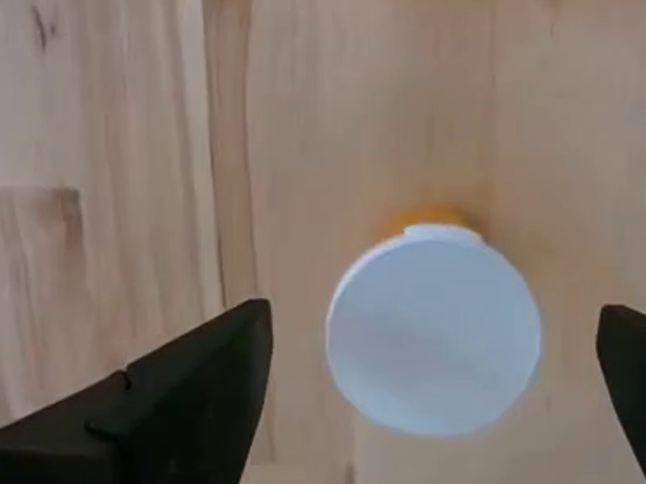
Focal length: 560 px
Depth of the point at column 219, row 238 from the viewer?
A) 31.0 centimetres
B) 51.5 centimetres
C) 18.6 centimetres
C
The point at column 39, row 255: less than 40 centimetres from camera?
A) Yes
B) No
A
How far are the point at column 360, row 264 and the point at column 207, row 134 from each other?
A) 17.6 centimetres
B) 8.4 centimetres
B
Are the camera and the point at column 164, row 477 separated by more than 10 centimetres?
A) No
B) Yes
A
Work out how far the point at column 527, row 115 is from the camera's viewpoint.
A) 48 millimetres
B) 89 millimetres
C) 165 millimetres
C
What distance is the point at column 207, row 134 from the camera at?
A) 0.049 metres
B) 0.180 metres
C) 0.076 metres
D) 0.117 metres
B
